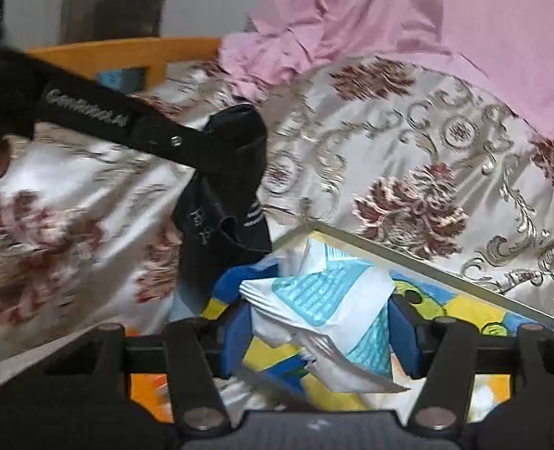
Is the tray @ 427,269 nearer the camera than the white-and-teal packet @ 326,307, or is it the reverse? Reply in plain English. The closer one is the white-and-teal packet.
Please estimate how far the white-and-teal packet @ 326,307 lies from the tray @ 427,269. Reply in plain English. Around 0.362m.
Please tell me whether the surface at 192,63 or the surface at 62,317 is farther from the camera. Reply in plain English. Probably the surface at 192,63.
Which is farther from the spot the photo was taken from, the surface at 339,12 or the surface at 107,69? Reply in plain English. That would be the surface at 339,12.
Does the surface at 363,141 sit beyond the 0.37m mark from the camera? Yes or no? yes
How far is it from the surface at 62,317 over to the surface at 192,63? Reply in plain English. Roughly 0.666m.
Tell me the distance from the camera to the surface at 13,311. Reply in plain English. Maybe 0.314m.
